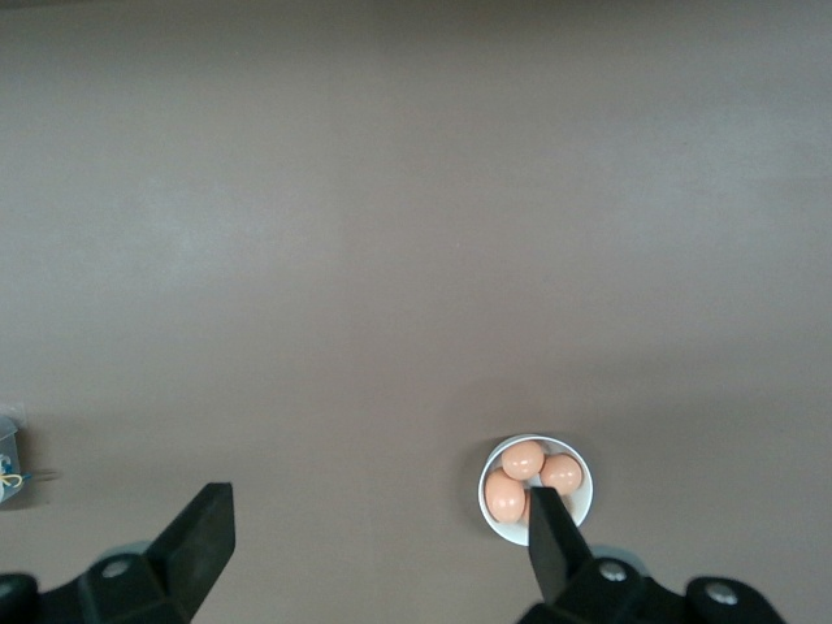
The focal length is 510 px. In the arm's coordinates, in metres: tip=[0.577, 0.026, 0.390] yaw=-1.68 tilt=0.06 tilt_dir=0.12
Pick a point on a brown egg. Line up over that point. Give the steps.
Brown egg: pixel (503, 493)
Going straight down, the gripper lands at: (411, 349)
Offset right in the picture ≈ 0.094 m
Offset up in the picture ≈ -0.147 m
Picture right, in the arm's axes = (cos(yaw), sin(yaw)) = (cos(-1.68), sin(-1.68)) = (-0.109, -0.994)
Picture up, in the arm's axes = (-sin(yaw), cos(yaw)) = (0.994, -0.109)
Move = offset right × picture right + offset up × picture up = 0.094 × (-0.109, -0.994) + (-0.147) × (0.994, -0.109) = (-0.156, -0.077) m
Target = tip + move = (0.577, 0.026) + (-0.156, -0.077) = (0.421, -0.051) m
Distance to move = √((-0.156)² + (-0.077)²) = 0.174 m
Lined up before moving (within 0.02 m)? 0.174 ≥ 0.02, so no
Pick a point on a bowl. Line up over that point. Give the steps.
Bowl: pixel (579, 501)
Going straight down, the gripper lands at: (411, 349)
Offset right in the picture ≈ 0.174 m
Offset up in the picture ≈ -0.160 m
Picture right, in the arm's axes = (cos(yaw), sin(yaw)) = (cos(-1.68), sin(-1.68)) = (-0.109, -0.994)
Picture up, in the arm's axes = (-sin(yaw), cos(yaw)) = (0.994, -0.109)
Move = offset right × picture right + offset up × picture up = 0.174 × (-0.109, -0.994) + (-0.160) × (0.994, -0.109) = (-0.178, -0.156) m
Target = tip + move = (0.577, 0.026) + (-0.178, -0.156) = (0.399, -0.130) m
Distance to move = √((-0.178)² + (-0.156)²) = 0.237 m
Lined up before moving (within 0.02 m)? 0.237 ≥ 0.02, so no
